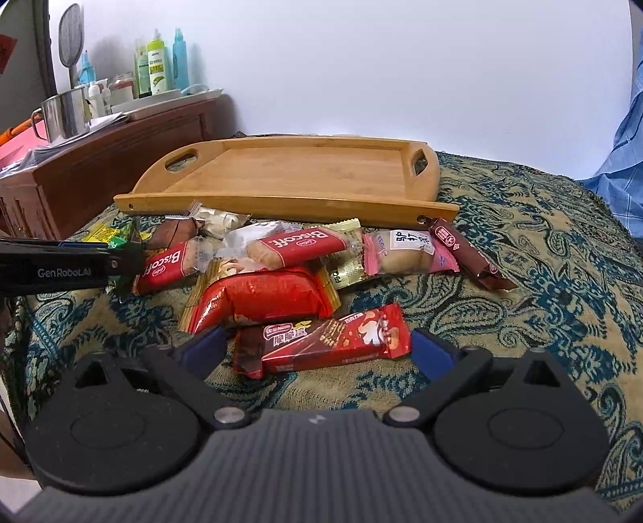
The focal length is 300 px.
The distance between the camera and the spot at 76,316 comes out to 182 mm.
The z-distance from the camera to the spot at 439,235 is 214 mm.
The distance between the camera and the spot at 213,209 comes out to 260 mm.
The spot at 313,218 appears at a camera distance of 260 mm.
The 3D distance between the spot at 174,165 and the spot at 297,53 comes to 390 mm.
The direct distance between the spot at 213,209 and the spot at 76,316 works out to 158 mm.
